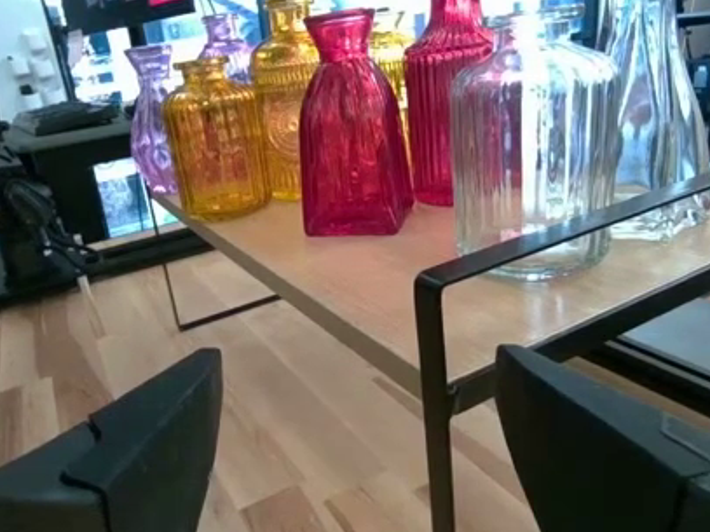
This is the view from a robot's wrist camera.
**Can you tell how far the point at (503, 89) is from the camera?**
8.3 inches

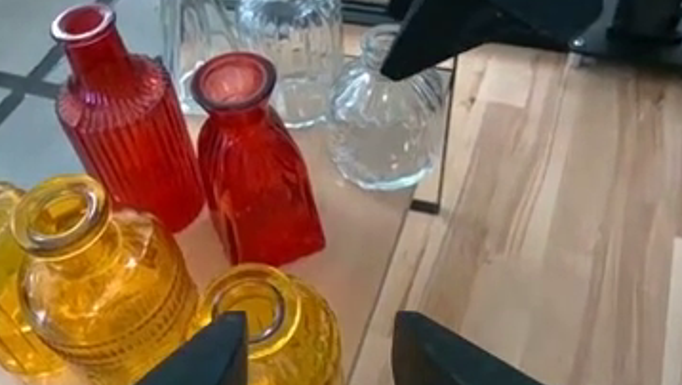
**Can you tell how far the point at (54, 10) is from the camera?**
97.4 inches

